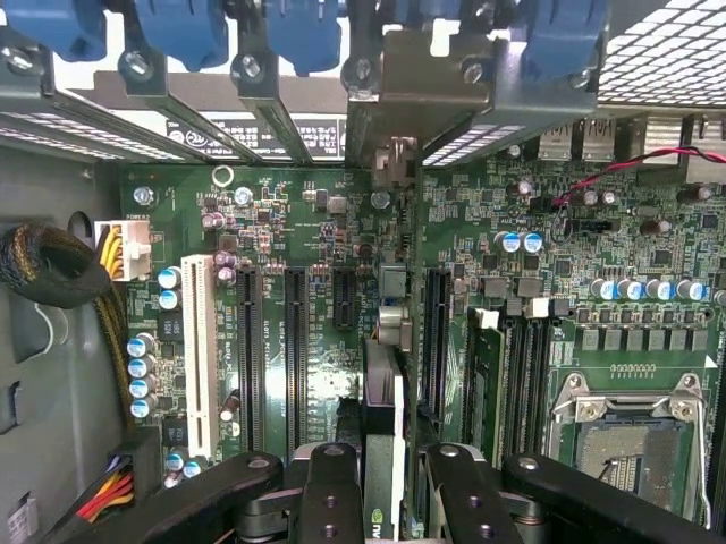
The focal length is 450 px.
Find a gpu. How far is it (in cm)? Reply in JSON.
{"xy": [381, 384], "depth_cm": 12.9}
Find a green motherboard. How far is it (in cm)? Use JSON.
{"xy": [305, 238], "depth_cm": 19.3}
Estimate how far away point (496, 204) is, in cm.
19.5
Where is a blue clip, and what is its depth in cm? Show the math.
Location: (301, 28)
Edge pixels: (268, 37), (340, 37)
Span in pixels = 340 - 268 = 72 px
True span ≈ 1.2 cm
Distance from the camera = focal length · true span / span in pixels = 450 · 1.2 / 72 = 7.5 cm
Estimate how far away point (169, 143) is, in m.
0.140
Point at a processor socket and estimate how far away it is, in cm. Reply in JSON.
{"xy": [631, 442], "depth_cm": 21.0}
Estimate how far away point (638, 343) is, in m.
0.199
